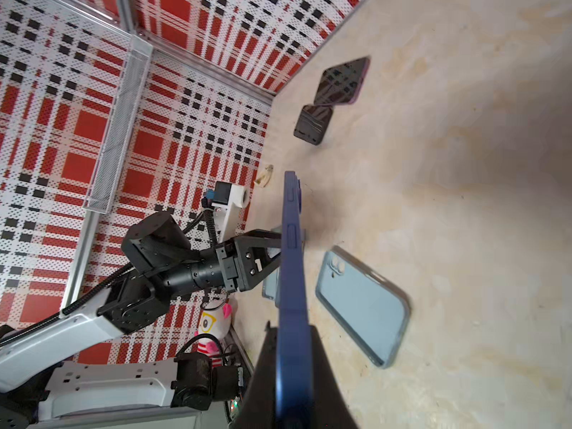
I want to know how far the phone at [291, 282] is from the camera. A rough figure will do. Tell me briefly.
Approximately 3 in.
Depth-wise, which is further back, the point at [516, 169] or the point at [400, 343]? Tell me briefly.
The point at [400, 343] is further away.
Given the point at [136, 22] and the point at [465, 34], return the one farther from the camera. Tell me briefly.
That's the point at [136, 22].
How much more remote from the camera is the point at [164, 365] than the point at [402, 266]? A rough figure will do. Tell me briefly.
Something like 9 in.
How far apart, point to point, are the phone at [291, 282] and the point at [465, 34]? A rough figure will do. Tell me briefly.
That's roughly 13 in.
From where this photo was taken, how far away is the point at [229, 275]? A rough figure will do. Tell me briefly.
Approximately 13 in.
How far is it from the point at [136, 22] over to the point at [516, 169]? A rough figure will do. Tell me briefly.
It's about 36 in.
